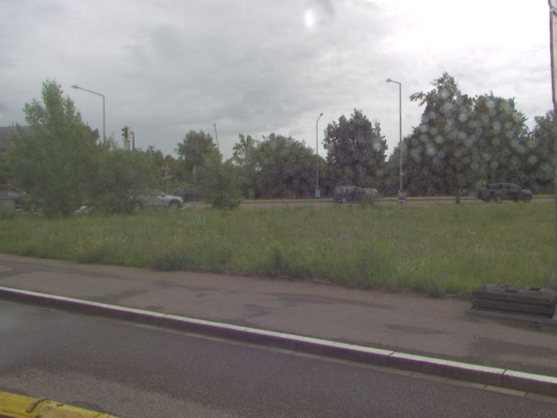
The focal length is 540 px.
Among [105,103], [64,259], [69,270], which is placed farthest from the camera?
[105,103]

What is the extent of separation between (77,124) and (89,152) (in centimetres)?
136

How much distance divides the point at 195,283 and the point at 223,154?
24.5 m

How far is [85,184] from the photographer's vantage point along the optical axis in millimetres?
24923

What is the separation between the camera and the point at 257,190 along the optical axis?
71776 millimetres

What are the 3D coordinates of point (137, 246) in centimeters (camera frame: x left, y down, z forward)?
(286, 74, 1157)

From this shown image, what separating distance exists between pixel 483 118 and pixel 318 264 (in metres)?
37.6

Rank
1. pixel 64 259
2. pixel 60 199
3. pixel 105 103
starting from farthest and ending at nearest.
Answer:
pixel 105 103, pixel 60 199, pixel 64 259

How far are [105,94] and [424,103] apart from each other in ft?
94.9

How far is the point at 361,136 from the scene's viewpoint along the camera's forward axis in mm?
65565

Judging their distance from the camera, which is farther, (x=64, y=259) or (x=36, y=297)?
(x=64, y=259)

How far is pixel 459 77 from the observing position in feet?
146

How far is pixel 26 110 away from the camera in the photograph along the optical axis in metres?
25.5

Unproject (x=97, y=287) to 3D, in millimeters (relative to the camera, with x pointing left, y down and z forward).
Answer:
(2674, 1119, 8462)

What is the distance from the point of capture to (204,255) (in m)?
10.4

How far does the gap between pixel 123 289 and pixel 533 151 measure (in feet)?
250

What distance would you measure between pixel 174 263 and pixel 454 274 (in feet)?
15.8

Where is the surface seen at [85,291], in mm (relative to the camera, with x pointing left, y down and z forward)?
(2776, 1150, 8267)

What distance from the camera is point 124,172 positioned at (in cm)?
2665

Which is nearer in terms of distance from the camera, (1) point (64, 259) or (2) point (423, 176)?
(1) point (64, 259)

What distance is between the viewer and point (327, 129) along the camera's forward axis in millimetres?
68418

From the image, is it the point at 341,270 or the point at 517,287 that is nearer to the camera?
the point at 517,287

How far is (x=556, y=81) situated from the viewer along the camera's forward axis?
16.9ft
